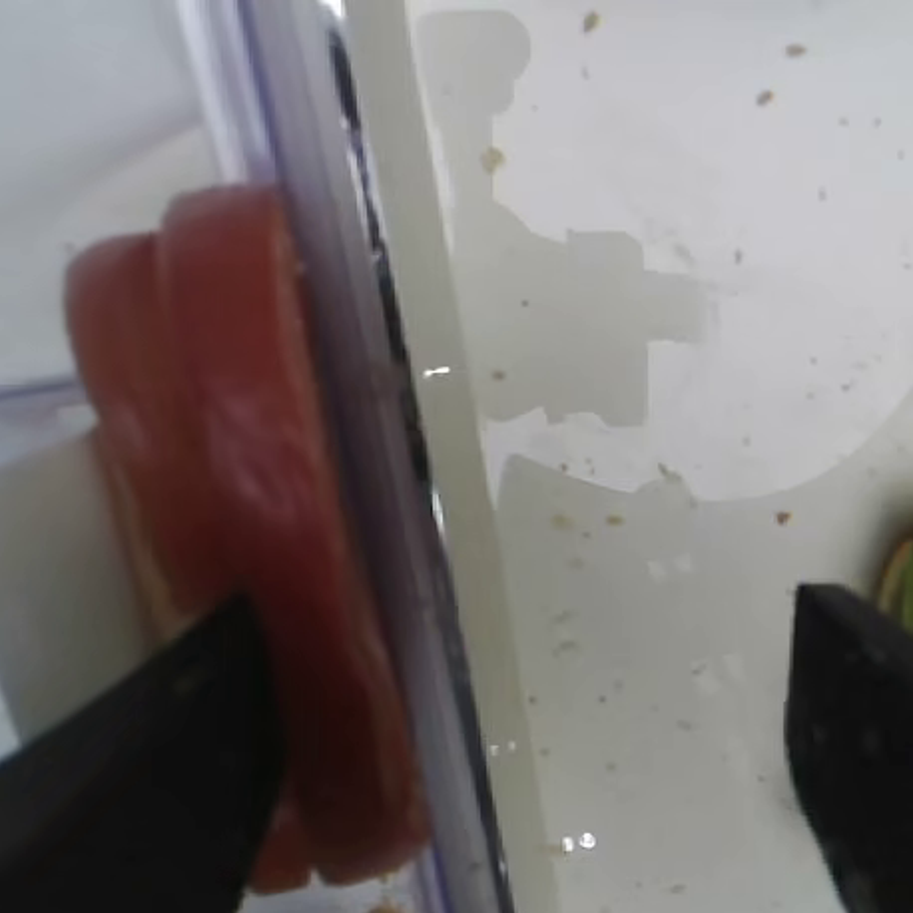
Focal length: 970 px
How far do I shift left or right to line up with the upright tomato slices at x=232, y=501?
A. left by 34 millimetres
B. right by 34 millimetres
A
